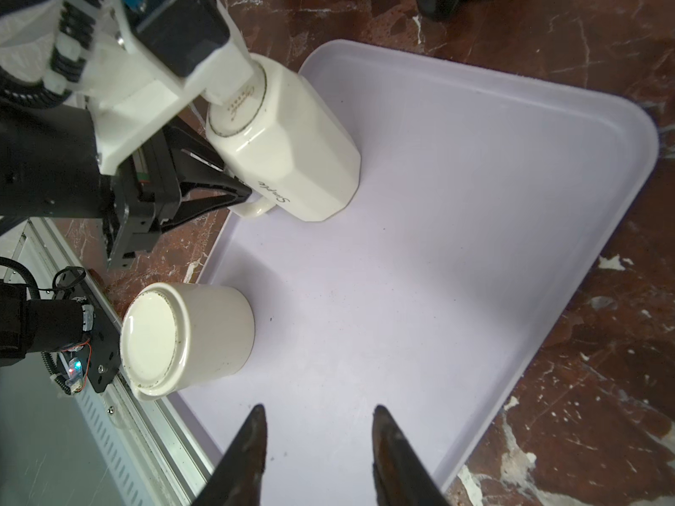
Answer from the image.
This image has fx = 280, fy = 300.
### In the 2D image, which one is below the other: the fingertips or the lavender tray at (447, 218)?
The fingertips

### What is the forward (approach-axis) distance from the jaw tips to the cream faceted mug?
Approximately 5 inches

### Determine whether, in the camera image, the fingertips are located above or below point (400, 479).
Above

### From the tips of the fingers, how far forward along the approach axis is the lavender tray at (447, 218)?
Approximately 6 inches

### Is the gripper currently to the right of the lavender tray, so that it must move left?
No

